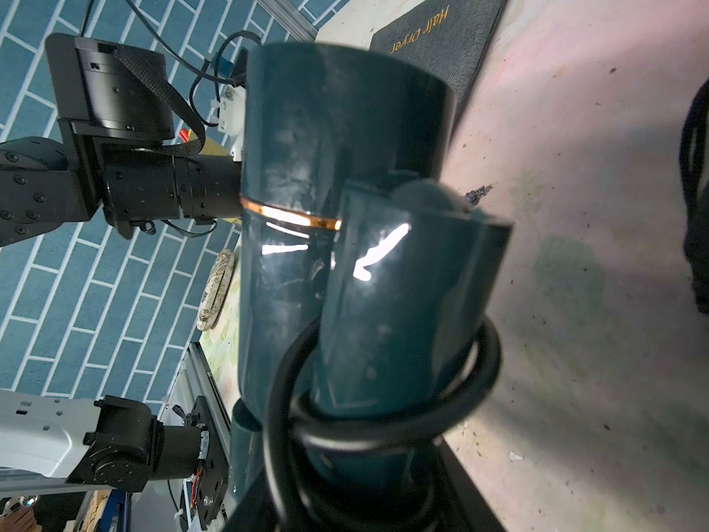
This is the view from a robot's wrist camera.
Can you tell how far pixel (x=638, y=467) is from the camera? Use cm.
12.3 centimetres

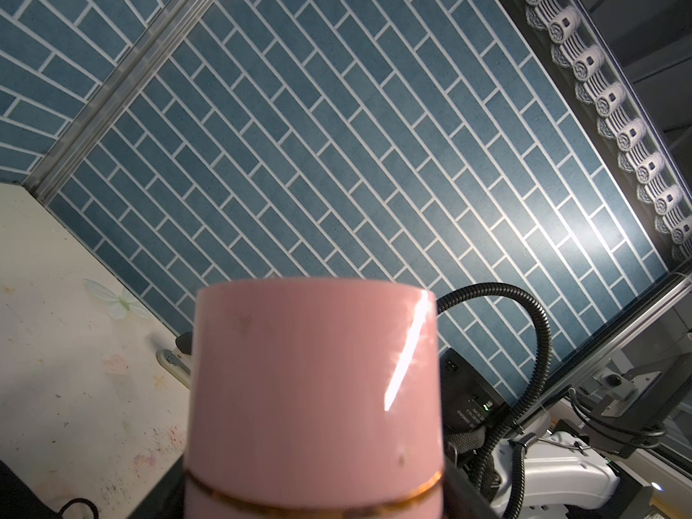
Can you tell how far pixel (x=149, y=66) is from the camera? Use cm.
51.2 centimetres

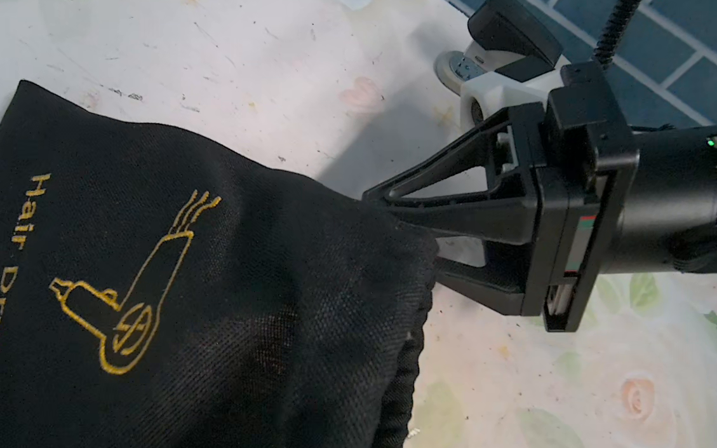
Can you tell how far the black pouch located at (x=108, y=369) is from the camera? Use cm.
14.7 centimetres

